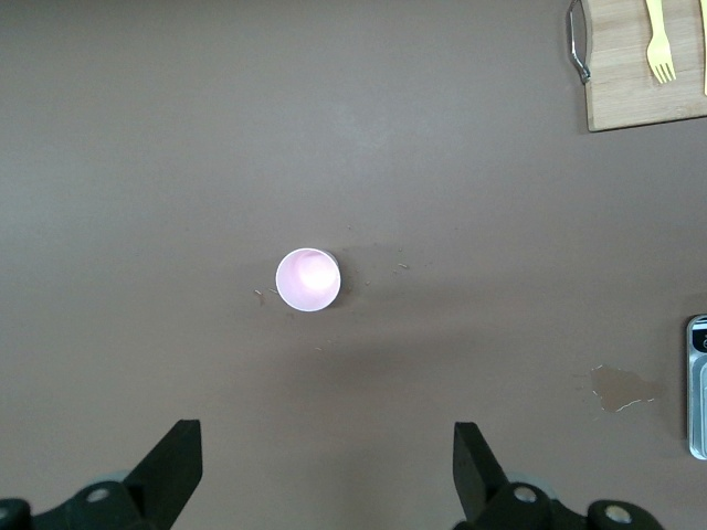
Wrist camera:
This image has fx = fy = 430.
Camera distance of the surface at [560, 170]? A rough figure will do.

About 55 cm

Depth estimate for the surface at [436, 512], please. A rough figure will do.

About 63 cm

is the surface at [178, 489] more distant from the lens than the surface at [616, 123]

Nope

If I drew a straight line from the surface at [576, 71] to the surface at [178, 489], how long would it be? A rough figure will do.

About 61 cm

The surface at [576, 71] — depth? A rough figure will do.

About 53 cm

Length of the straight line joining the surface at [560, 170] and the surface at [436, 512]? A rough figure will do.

About 52 cm

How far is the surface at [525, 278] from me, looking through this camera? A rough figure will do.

About 57 cm

